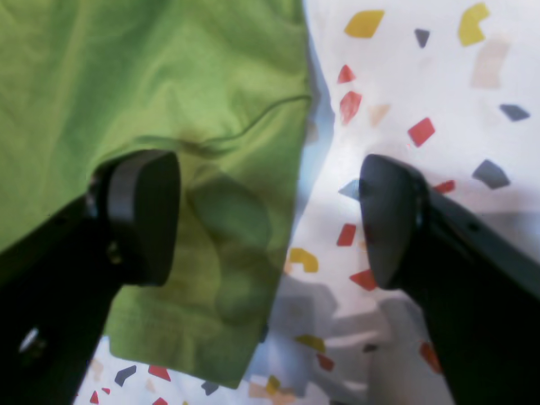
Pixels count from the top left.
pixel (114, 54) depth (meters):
0.14
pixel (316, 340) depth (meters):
0.12
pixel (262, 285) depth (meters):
0.12
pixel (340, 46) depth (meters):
0.11
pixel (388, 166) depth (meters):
0.08
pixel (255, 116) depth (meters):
0.11
